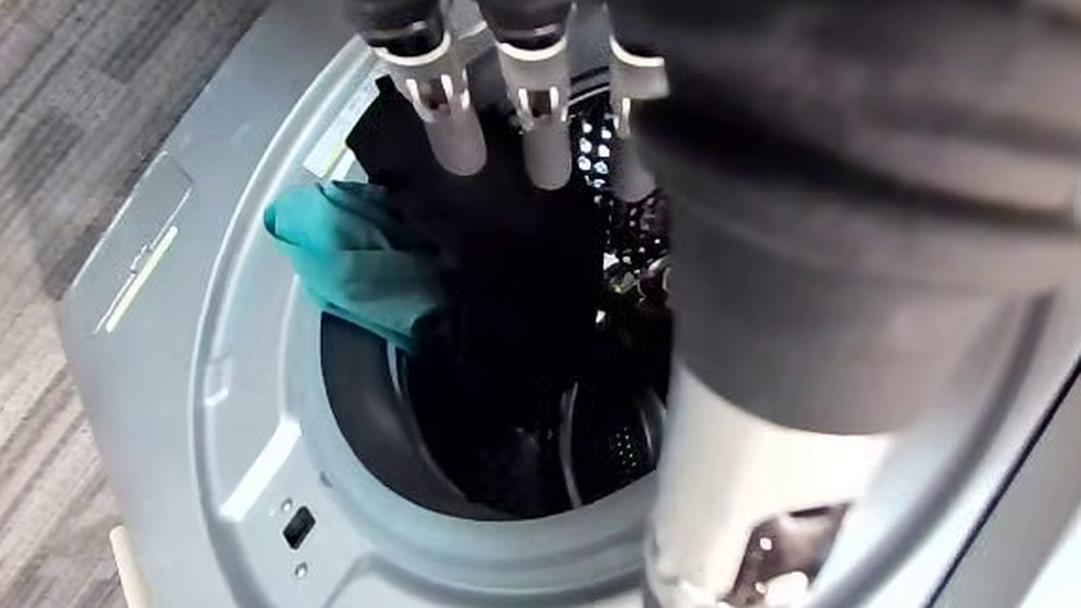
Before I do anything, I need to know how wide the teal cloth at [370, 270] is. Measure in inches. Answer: 2.7
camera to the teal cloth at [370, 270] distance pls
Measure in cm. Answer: 33.7
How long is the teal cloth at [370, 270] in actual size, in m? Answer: 0.112
